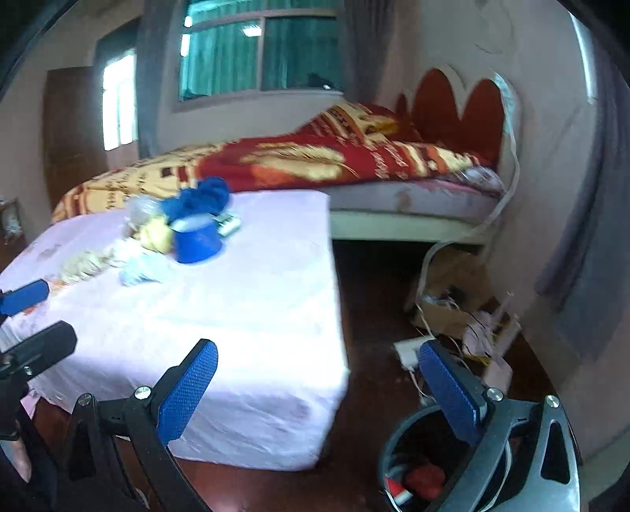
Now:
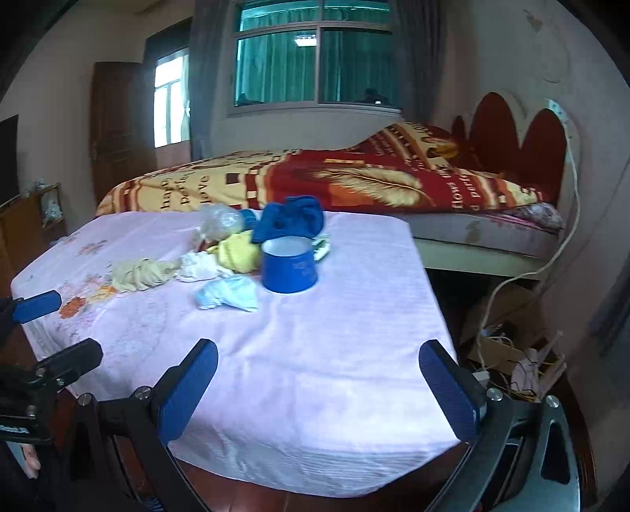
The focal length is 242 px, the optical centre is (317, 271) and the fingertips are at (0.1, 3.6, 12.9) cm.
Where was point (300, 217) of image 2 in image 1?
[209, 197]
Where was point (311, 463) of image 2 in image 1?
[210, 413]
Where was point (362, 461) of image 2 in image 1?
[248, 409]
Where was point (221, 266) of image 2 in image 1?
[144, 249]
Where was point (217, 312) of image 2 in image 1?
[137, 286]
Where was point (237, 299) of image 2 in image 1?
[152, 273]
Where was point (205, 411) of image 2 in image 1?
[118, 363]
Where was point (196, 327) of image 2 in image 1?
[119, 300]
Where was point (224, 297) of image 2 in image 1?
[141, 272]
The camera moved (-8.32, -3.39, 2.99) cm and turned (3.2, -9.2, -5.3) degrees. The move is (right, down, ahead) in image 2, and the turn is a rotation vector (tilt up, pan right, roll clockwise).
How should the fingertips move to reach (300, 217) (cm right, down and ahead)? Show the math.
Match in image 1: (209, 197)
Lens distortion: too large to triangulate
Estimated depth ≈ 36.8 cm
Right of the camera = (x - centre x) × depth / focal length = (300 - 317) × 36.8 / 242 = -2.6 cm
Down from the camera = (y - centre y) × depth / focal length = (217 - 271) × 36.8 / 242 = -8.2 cm
Offset = (right, down, depth) - fingertips = (-2.6, -8.2, 36.8) - (0.1, 3.6, 12.9) = (-2.7, -11.8, 23.9) cm
Between the fingers? no
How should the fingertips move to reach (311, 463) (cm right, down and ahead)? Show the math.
Match in image 1: (210, 413)
Lens distortion: too large to triangulate
Estimated depth ≈ 17.1 cm
Right of the camera ≈ -0.5 cm
Down from the camera ≈ 17.6 cm
Offset = (right, down, depth) - fingertips = (-0.5, 17.6, 17.1) - (0.1, 3.6, 12.9) = (-0.6, 14.0, 4.2) cm
Between the fingers? no
